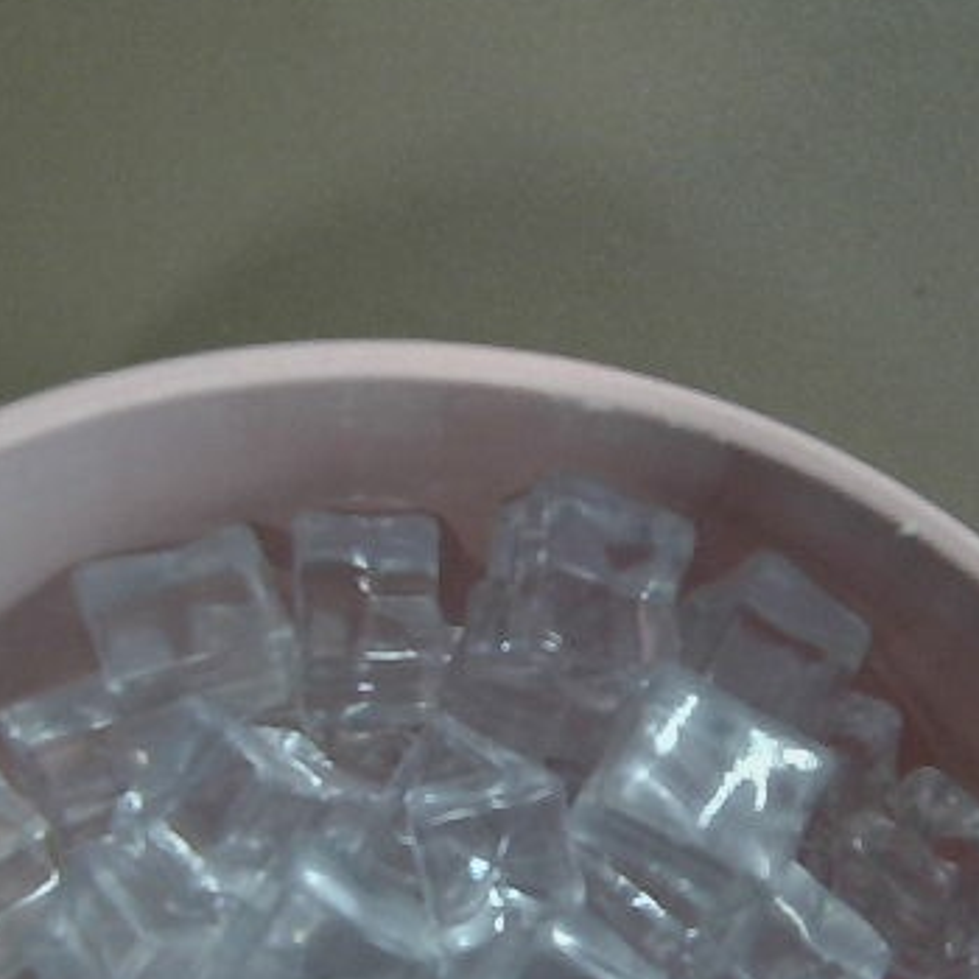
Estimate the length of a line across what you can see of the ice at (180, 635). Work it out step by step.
Real span: about 2.4 cm
Edges: (100, 656), (281, 610)
Span in pixels = sqrt((281 - 100)^2 + (656 - 610)^2) = 187 px
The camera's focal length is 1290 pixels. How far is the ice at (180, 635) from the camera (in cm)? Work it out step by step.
Depth = focal length * real span / span in pixels = 1290 * 2.4 / 187 = 16.6 cm
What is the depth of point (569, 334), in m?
0.218
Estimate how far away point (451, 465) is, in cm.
16.0
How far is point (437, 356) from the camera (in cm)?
12.0
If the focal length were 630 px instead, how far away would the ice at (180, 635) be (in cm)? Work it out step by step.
Depth = focal length * real span / span in pixels = 630 * 2.4 / 187 = 8.1 cm
